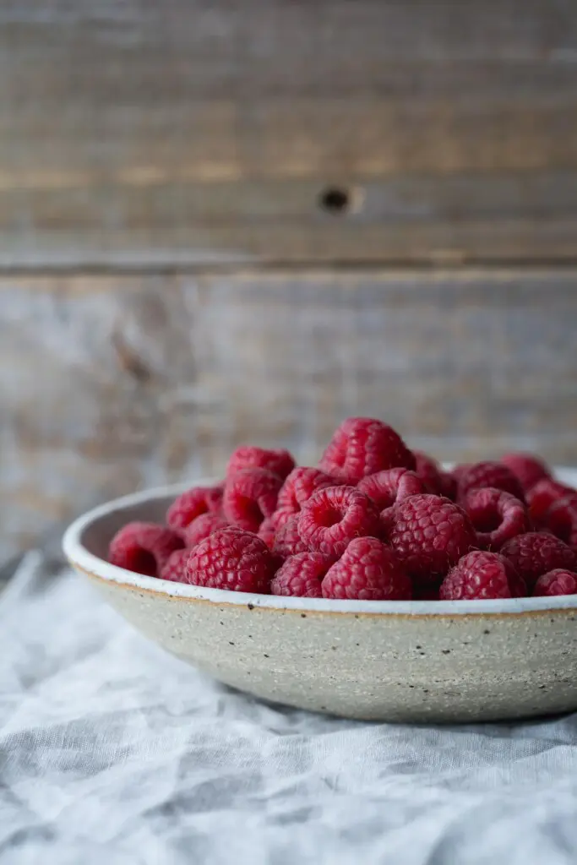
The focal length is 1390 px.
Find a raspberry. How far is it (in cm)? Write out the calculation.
Position in the image: (364, 449)
Edges: (323, 455), (405, 445)
Apparent span = √((405 − 323)² + (455 − 445)²) = 83 px
True span ≈ 2.1 cm
Depth = focal length × true span / apparent span = 1390 × 2.1 / 83 = 35.2 cm
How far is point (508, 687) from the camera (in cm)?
31.1
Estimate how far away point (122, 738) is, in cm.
32.9
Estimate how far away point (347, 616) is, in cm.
29.8
